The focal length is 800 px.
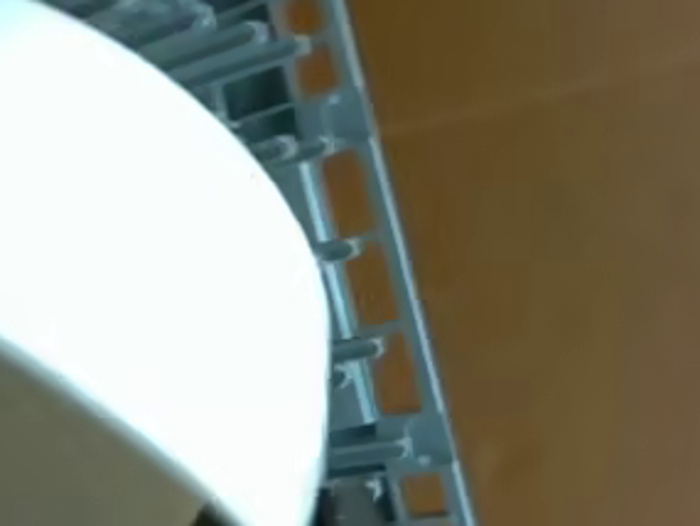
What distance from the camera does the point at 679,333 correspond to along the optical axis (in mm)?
544

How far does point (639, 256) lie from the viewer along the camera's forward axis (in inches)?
21.71

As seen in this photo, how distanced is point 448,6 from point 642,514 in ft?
1.236

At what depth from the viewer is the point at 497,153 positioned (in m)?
0.578

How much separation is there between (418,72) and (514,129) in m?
0.083

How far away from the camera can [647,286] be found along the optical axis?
21.67 inches

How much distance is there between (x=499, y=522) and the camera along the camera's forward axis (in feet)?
1.944

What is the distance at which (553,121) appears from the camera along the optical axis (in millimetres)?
563

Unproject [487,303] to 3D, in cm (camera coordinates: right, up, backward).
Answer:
(9.8, -2.8, -58.7)

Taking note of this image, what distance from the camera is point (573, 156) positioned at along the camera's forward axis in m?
0.561

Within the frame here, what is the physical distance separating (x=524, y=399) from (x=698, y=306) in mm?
132

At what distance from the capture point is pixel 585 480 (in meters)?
0.570

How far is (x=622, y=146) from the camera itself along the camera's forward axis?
1.802 ft

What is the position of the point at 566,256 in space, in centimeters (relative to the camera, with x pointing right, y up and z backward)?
(14.9, 0.5, -56.8)

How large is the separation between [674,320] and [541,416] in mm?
111

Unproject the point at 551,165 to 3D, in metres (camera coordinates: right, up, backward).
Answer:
(0.139, 0.068, -0.566)
